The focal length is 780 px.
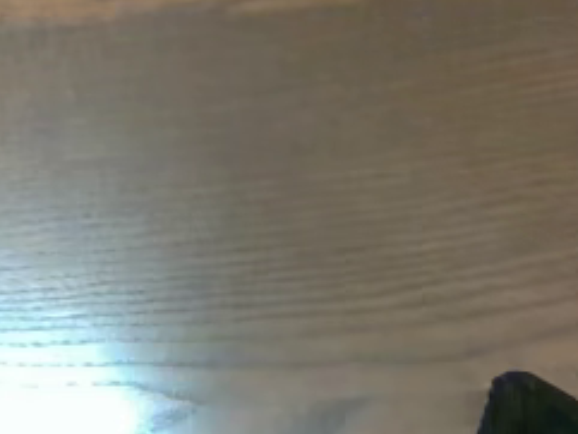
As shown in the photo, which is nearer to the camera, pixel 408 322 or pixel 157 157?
pixel 157 157

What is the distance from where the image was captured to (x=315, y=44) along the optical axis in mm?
353

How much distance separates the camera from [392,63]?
36.0 centimetres

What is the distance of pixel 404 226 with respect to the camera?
1.223ft

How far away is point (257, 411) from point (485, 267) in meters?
0.122

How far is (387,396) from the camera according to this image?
0.384m

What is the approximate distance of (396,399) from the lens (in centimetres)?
38.5

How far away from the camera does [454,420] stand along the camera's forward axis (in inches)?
15.38

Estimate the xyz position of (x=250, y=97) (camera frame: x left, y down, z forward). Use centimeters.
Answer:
(1.8, -5.4, 35.3)

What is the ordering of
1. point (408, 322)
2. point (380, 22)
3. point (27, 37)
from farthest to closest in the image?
point (408, 322) > point (380, 22) > point (27, 37)

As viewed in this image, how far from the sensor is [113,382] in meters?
0.364

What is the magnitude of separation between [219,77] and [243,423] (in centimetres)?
16.0

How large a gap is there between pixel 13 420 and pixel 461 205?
22.9cm

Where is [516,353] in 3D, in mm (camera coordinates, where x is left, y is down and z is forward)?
(-99, 60, 390)

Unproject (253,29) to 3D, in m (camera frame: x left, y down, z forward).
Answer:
(0.016, -0.084, 0.348)

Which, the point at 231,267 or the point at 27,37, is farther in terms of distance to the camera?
the point at 231,267

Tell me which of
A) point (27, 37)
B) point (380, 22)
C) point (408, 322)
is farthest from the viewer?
point (408, 322)

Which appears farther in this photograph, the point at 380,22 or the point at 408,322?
the point at 408,322

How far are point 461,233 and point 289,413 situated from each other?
0.113 metres

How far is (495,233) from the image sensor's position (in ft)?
1.245

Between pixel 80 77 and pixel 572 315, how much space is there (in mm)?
245

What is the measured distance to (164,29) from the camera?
1.122ft

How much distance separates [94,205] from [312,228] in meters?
0.100
